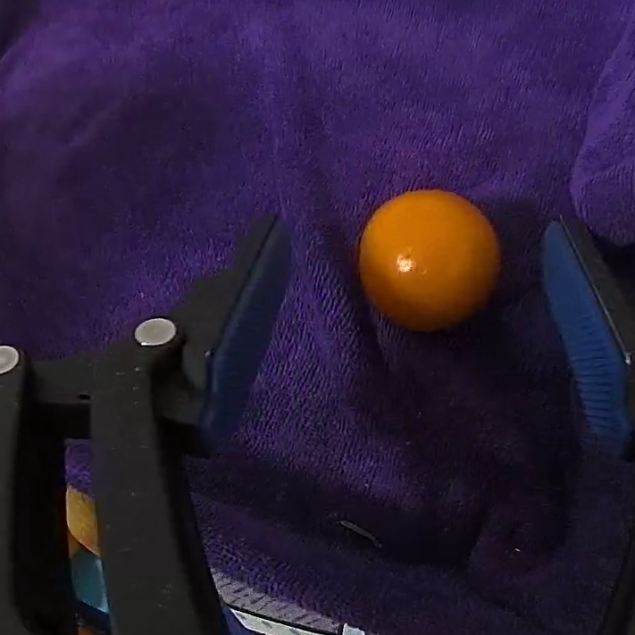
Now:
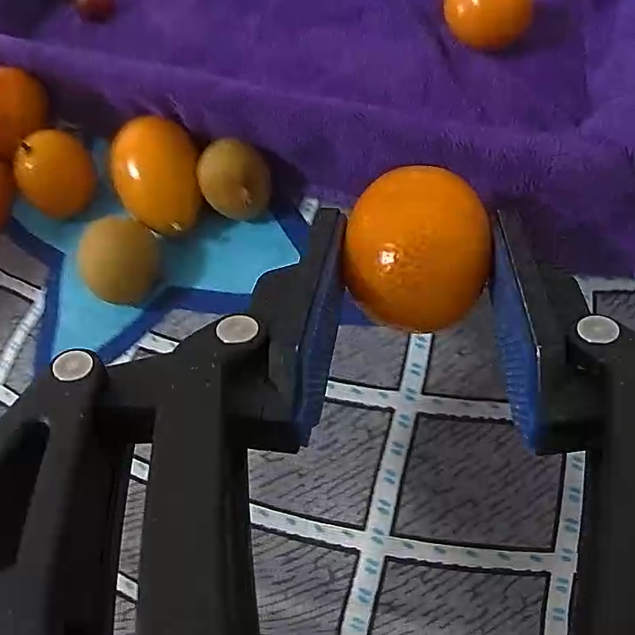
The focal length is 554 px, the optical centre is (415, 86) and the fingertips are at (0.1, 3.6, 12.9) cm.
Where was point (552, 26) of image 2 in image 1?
[527, 259]
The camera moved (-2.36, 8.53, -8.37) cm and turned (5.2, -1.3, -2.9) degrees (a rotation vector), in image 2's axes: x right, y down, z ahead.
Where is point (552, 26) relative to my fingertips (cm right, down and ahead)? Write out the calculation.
Match in image 1: (527, 259)
Lens distortion: small
With the camera's turn undone = (527, 259) rotated by (-5.2, 1.3, 2.9) degrees = (534, 323)
Shift in y = 323 − 26 = 297 px
Pixels from centre = 323 − 86 = 237 px
Depth = (focal length × move down − pixels from centre × move ahead) ÷ shift = (554 × 8.53 − 237 × (-8.37)) ÷ 297 = (4725.62 − (-1983.69)) ÷ 297 = 6709.31 ÷ 297 = 22.6 cm
Right of the camera = (x − centre x) × depth ÷ focal length = (552 − 415) × 22.6 ÷ 554 = 5.6 cm
Down from the camera = (y − centre y) × depth ÷ focal length = (26 − 86) × 22.6 ÷ 554 = -2.4 cm
From the fingertips = (right, down, depth) − fingertips = (5.6, -2.4, 22.6) − (0.1, 3.6, 12.9) = (5.5, -6.0, 9.7) cm
If I closed now, would that point be between the fingertips? no
